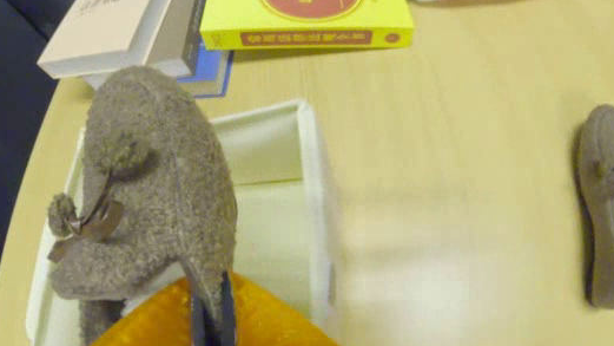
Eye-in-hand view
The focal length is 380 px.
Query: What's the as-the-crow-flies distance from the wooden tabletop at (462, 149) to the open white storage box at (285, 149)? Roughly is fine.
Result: Between the wooden tabletop at (462, 149) and the open white storage box at (285, 149), the distance is 205 mm.
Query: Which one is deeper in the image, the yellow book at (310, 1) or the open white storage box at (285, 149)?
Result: Out of the open white storage box at (285, 149) and the yellow book at (310, 1), the one further from the camera is the yellow book.
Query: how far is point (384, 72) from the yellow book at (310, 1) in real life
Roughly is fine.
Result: In the real scene, the yellow book at (310, 1) and point (384, 72) are separated by 140 mm, point to point.
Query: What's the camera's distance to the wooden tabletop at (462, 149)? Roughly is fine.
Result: The image puts the wooden tabletop at (462, 149) at a depth of 387 mm.
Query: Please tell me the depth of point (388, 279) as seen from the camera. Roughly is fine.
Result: From the viewpoint of this photo, point (388, 279) is 343 mm away.
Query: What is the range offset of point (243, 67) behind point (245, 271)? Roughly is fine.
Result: The additional distance from the camera to point (243, 67), beyond point (245, 271), is 129 mm.
